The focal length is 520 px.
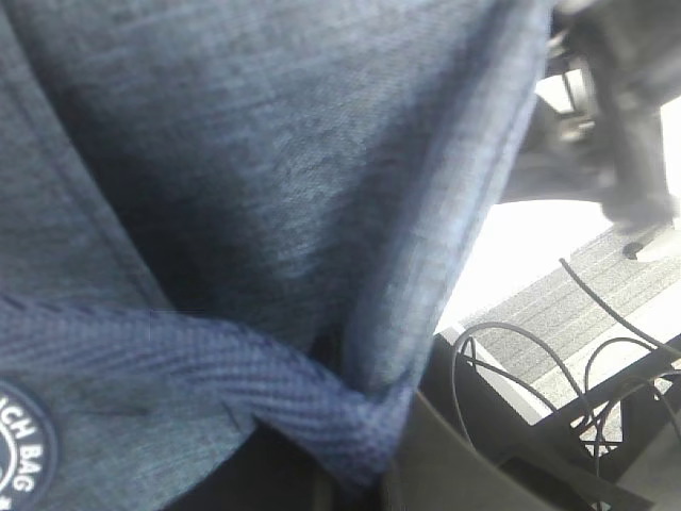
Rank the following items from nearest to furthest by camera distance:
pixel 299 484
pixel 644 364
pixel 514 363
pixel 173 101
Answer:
1. pixel 299 484
2. pixel 173 101
3. pixel 644 364
4. pixel 514 363

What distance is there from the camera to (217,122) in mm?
102

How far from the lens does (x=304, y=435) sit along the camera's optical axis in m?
0.079

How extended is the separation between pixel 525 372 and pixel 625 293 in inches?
17.61

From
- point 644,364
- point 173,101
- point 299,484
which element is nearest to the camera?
point 299,484

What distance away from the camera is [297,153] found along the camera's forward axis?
109 mm

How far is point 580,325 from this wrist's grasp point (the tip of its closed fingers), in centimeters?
158.2

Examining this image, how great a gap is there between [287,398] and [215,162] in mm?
49

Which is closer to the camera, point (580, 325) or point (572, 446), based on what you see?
point (572, 446)

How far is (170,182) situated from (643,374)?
517 mm

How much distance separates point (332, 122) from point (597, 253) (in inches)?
63.86

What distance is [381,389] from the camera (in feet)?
0.307

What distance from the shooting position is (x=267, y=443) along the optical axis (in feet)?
0.251

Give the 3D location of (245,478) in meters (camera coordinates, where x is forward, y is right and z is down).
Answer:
(0.067, -0.012, 0.031)

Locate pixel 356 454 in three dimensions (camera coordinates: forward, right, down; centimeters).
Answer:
(7.8, 0.2, 3.2)

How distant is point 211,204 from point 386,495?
0.066 meters

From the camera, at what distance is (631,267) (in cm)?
159.7

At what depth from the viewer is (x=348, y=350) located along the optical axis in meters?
0.110

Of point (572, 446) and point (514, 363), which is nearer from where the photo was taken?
point (572, 446)

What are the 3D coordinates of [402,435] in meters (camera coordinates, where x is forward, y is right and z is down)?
(0.079, 0.009, 0.030)

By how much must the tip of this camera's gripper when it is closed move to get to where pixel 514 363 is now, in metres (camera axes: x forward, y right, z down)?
(1.288, 0.462, 0.304)

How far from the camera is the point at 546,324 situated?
4.878ft

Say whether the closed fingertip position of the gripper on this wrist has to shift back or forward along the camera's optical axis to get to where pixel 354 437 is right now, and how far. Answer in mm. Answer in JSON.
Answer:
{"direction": "back", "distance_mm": 42}

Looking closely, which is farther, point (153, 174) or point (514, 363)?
point (514, 363)

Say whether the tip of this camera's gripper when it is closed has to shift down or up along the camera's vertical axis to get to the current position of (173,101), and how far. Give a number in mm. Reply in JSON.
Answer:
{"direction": "up", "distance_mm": 58}

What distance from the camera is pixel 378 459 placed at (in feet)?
0.240

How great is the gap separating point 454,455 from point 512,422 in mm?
532
